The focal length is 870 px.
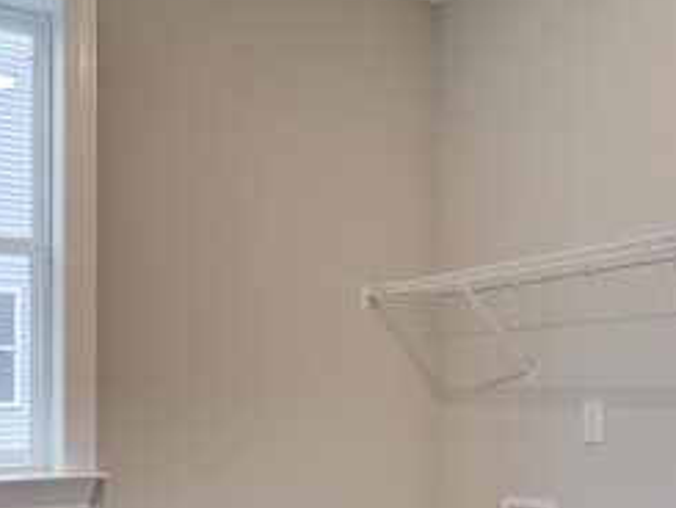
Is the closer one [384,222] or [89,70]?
[89,70]

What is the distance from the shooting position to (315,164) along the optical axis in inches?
108

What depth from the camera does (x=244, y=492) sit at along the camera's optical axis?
8.17 feet

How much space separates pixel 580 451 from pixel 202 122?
141cm

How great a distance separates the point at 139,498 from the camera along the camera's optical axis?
2.33 metres

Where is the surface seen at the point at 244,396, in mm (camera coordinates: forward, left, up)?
(2527, 271, -422)

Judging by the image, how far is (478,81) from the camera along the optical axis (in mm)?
2862

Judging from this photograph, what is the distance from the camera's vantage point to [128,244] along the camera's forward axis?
2.40 metres

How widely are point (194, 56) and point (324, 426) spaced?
1142mm

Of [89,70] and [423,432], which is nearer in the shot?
[89,70]

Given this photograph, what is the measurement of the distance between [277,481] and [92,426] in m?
0.58

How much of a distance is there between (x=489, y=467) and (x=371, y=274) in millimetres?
720

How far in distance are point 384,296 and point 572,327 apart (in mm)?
650

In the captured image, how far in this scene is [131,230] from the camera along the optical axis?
241 cm

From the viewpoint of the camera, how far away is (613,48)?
2.38 m

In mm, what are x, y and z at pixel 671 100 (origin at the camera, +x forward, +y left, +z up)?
(2194, -837, 374)

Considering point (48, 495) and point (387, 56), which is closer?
point (48, 495)

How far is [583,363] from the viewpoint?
2.33m

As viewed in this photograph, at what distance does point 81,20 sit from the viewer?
2.41m

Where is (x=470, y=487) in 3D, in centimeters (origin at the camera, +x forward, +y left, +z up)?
(270, -43, -75)

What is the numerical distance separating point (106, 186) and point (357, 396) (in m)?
0.98
